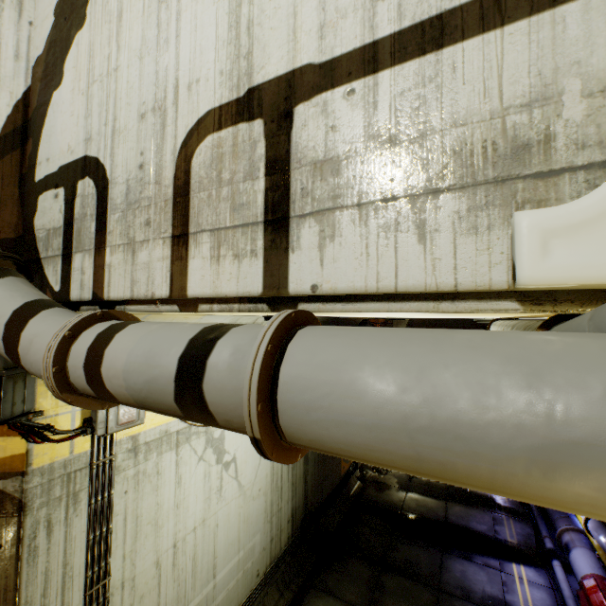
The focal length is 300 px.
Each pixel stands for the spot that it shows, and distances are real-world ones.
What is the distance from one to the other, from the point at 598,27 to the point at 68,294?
13.1ft

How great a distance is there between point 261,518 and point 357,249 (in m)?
7.94

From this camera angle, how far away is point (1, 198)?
3486 millimetres

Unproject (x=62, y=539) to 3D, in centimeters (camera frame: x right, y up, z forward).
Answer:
(-292, -286, 367)

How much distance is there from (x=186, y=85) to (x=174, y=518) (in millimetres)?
6094

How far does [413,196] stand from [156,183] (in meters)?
1.98

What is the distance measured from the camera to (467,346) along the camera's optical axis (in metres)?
0.92

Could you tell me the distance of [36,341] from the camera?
1970 millimetres

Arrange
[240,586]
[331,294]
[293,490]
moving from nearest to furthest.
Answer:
[331,294] < [240,586] < [293,490]

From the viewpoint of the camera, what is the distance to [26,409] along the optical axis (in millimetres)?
3355

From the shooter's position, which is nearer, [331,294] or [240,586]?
[331,294]

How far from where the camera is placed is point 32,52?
360cm

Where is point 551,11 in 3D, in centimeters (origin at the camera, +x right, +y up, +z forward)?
(103, 121, 126)

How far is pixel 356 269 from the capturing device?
160cm

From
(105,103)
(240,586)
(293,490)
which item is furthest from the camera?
(293,490)

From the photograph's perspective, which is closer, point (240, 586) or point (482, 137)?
point (482, 137)

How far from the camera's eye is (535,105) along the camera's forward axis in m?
1.27

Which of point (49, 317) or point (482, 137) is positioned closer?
point (482, 137)

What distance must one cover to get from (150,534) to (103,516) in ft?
3.31

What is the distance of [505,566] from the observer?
8.78 metres

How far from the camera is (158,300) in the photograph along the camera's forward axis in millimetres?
2475

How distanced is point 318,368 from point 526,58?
1.57 m

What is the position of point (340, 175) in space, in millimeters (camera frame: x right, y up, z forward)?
(206, 700, 1666)
